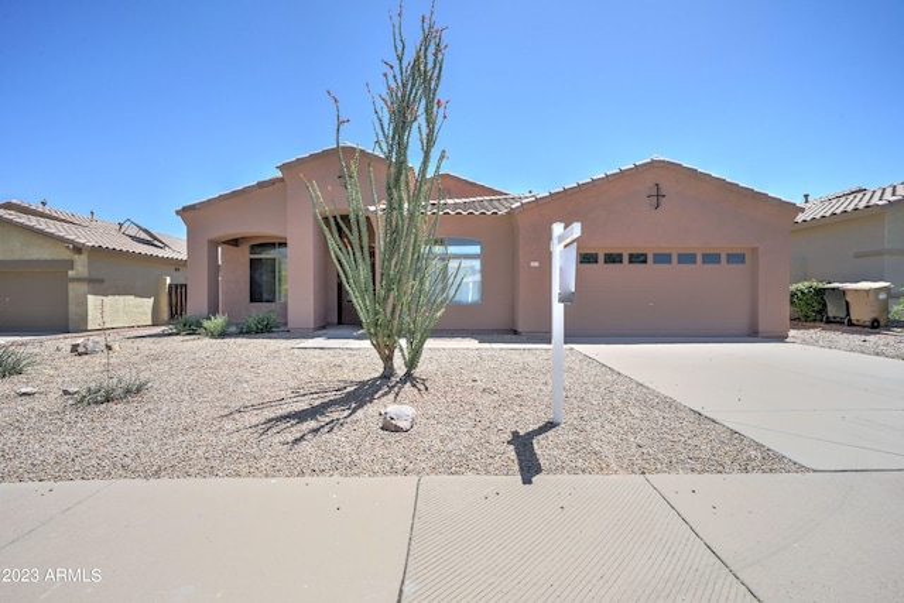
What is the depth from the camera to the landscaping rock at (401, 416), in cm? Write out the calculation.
Opposite edges: (381, 417), (416, 417)
Physical size across the line of sight ≈ 35.5 cm
Size in pixels = 416 - 381 = 35 px
Focal length ≈ 420 px
Depth = focal length * physical size / size in pixels = 420 * 35.5 / 35 = 426.0 cm
